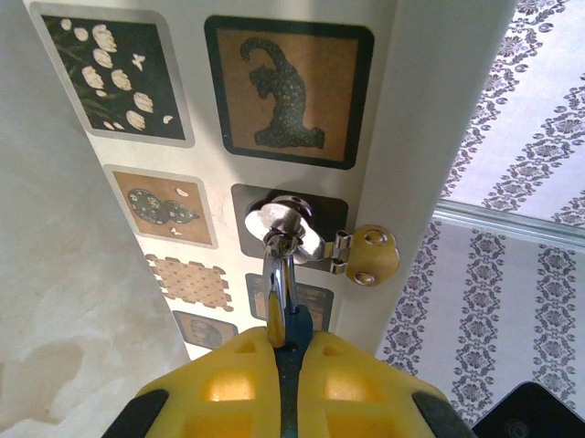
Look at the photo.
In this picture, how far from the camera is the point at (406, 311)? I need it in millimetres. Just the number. 733
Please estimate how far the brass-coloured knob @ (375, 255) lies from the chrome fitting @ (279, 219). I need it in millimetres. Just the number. 26
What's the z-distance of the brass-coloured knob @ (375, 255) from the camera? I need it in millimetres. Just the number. 92
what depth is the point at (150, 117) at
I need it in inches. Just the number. 3.4
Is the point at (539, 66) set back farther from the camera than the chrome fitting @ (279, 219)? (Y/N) Y
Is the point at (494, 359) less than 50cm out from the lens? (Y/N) N
